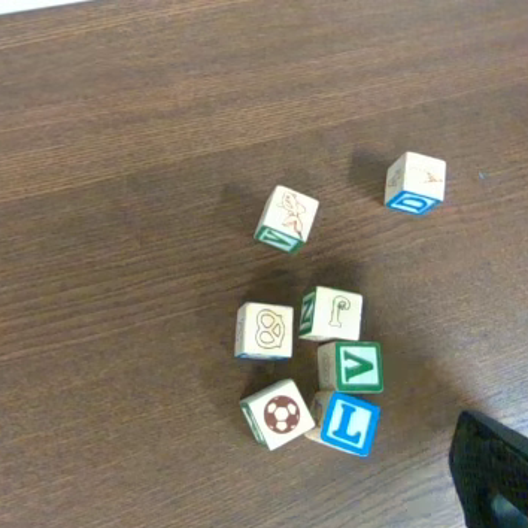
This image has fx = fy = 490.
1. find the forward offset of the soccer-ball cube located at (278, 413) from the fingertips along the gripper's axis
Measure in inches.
About 5.6in
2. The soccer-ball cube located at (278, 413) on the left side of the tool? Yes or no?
No
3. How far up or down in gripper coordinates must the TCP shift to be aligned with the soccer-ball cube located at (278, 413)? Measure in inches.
Down 4.9in
